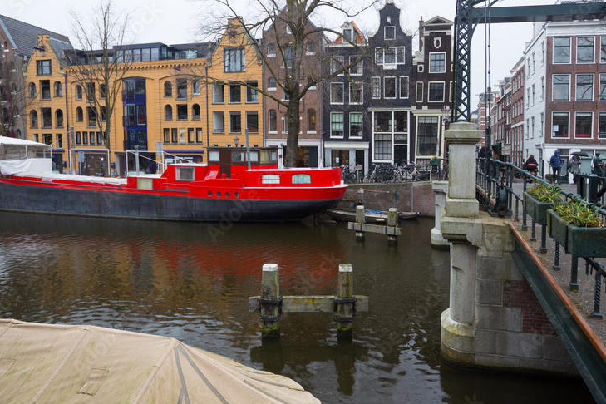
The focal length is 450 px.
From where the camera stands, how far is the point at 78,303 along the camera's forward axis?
513 inches

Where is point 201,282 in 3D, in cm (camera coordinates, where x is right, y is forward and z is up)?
(-321, 1479, -255)

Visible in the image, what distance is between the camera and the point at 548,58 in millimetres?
35636

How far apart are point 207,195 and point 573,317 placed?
21609mm

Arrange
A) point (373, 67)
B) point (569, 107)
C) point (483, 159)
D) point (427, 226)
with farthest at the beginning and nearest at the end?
point (569, 107)
point (373, 67)
point (427, 226)
point (483, 159)

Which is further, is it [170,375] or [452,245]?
[452,245]

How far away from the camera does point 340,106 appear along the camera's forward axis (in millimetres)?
37293

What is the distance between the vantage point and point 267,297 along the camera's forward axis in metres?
10.2

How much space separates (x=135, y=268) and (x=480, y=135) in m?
13.0

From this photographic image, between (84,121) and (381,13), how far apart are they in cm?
3136

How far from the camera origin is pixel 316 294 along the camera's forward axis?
13201mm

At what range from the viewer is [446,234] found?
7.99 meters

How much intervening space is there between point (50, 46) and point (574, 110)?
5001 centimetres

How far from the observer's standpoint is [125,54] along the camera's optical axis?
44.3 meters

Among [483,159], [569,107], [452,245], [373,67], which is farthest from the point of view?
[569,107]

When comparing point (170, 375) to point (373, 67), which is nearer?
point (170, 375)

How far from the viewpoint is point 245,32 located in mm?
22453

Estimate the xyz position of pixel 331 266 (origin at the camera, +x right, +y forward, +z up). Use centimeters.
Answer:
(104, 1635, -231)

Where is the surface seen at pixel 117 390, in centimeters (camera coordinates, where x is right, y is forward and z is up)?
(-187, 477, -190)

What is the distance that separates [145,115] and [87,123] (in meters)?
6.67

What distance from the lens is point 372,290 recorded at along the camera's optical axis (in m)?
13.6

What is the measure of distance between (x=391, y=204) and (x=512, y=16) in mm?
16819

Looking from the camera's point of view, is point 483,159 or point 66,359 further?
point 483,159
